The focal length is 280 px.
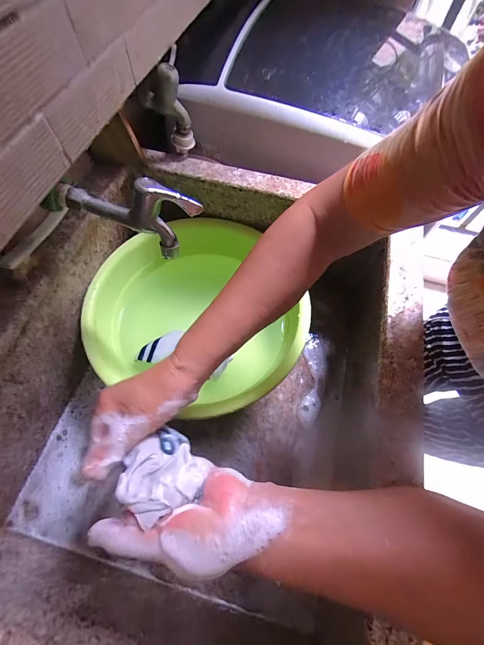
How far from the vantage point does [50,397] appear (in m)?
0.437

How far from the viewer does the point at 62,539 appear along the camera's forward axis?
0.421 m

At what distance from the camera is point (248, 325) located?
28.8cm

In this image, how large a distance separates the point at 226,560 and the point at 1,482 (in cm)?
38.6

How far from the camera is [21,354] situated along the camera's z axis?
365 millimetres

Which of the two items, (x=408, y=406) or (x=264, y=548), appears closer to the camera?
(x=264, y=548)

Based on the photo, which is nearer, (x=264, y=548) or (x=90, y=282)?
(x=264, y=548)

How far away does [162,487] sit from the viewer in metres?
0.237

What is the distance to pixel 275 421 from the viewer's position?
0.494 meters

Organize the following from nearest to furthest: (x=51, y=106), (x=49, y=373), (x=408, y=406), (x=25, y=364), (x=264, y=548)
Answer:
(x=264, y=548) → (x=51, y=106) → (x=408, y=406) → (x=25, y=364) → (x=49, y=373)

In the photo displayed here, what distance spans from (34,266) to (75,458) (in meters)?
0.308

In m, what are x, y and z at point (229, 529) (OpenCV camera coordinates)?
(-0.010, 0.156, 0.213)

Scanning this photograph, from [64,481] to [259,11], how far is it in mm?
893

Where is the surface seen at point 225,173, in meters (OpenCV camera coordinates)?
(-0.027, -0.234, 0.446)

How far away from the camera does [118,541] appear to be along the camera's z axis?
214 mm

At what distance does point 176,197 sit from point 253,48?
41.1 centimetres

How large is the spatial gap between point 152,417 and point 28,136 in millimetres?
257

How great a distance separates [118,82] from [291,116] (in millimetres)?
250

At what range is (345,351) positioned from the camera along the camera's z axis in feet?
1.754

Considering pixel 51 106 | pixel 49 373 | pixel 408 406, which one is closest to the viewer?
pixel 51 106

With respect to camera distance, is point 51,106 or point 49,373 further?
point 49,373

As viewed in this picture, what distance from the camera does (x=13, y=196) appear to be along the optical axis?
0.759 ft

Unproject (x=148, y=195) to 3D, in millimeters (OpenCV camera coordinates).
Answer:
(-95, -129, 287)
